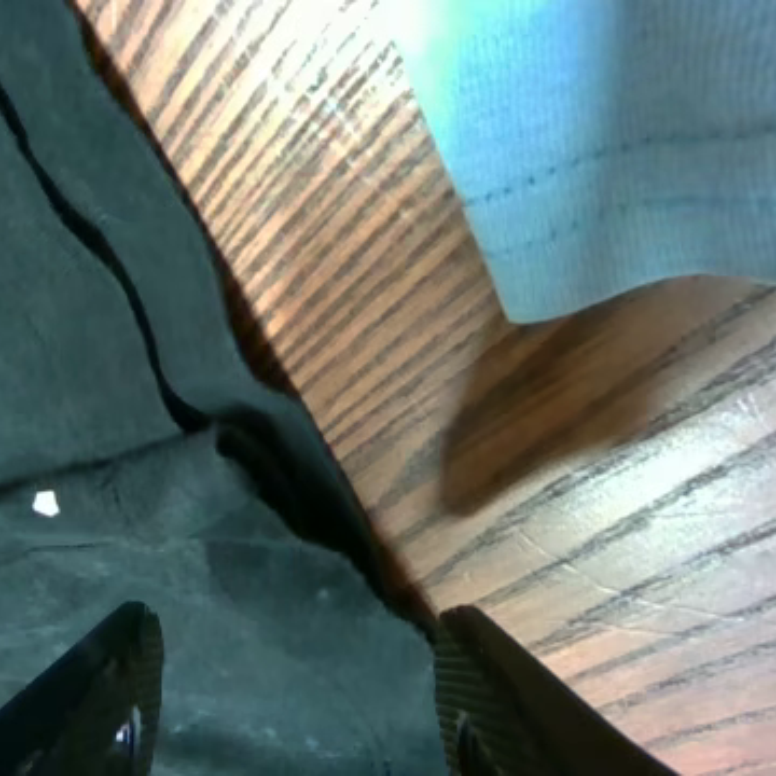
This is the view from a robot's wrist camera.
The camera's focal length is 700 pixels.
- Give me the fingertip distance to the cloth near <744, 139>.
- Estimated at 7.7 centimeters.
